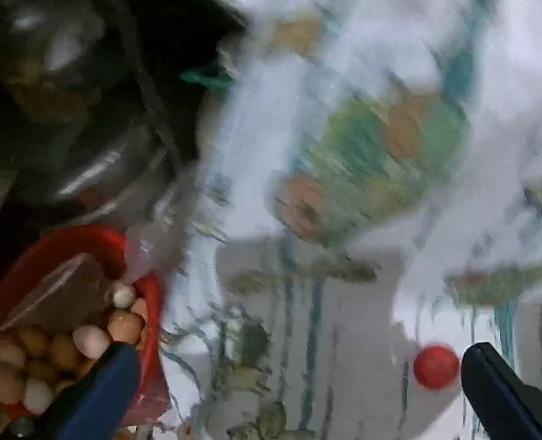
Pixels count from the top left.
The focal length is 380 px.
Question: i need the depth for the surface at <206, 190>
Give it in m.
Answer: 0.184 metres

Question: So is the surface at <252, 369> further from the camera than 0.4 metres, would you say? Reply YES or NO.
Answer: NO

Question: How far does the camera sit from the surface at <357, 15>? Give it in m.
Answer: 0.114 metres

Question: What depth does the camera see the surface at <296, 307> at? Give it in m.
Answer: 0.247 metres

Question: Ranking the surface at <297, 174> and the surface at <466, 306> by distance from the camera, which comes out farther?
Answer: the surface at <466, 306>

